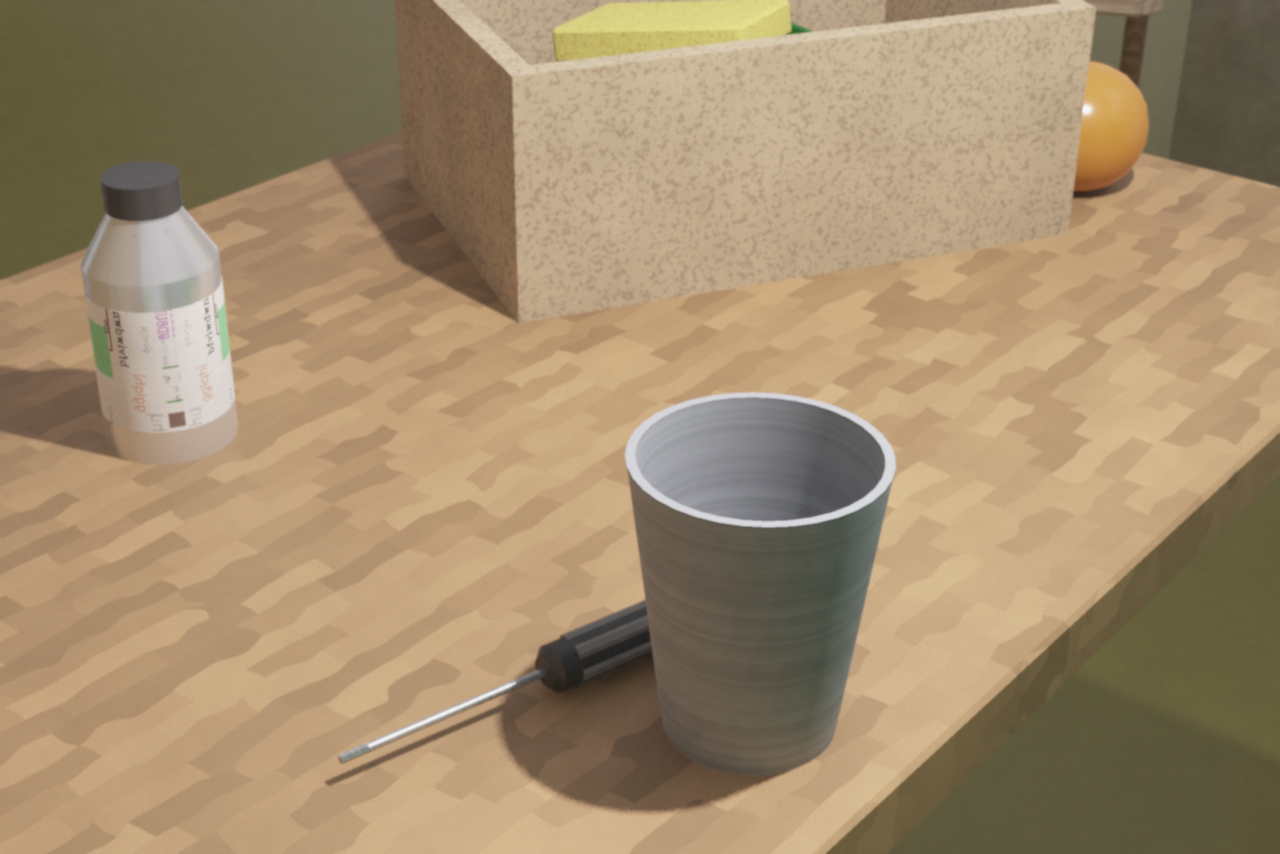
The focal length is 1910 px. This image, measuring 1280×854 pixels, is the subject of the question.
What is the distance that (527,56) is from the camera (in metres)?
1.039

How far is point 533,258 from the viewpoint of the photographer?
2.894 feet

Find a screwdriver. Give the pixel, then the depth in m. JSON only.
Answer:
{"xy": [555, 666], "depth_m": 0.635}

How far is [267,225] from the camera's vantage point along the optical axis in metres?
0.995

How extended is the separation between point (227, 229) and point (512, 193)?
19.8cm

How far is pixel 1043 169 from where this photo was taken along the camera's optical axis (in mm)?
968

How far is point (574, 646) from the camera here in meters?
0.639

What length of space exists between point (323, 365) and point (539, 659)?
10.37 inches

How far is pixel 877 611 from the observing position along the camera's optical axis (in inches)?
27.11

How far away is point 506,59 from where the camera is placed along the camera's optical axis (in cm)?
85.8

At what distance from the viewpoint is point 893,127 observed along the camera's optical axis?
0.923 metres

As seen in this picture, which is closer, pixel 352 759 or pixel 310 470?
pixel 352 759

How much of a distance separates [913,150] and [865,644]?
341mm

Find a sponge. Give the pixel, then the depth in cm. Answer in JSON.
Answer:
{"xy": [668, 26], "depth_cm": 94.7}

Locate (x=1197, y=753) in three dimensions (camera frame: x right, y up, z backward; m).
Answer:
(0.548, -0.321, -1.877)

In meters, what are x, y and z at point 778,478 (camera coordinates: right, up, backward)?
(0.045, -0.017, -0.627)

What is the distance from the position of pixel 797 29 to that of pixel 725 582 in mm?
537

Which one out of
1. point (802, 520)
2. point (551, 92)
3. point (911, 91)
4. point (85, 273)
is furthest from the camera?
point (911, 91)

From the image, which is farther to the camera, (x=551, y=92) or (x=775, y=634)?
(x=551, y=92)
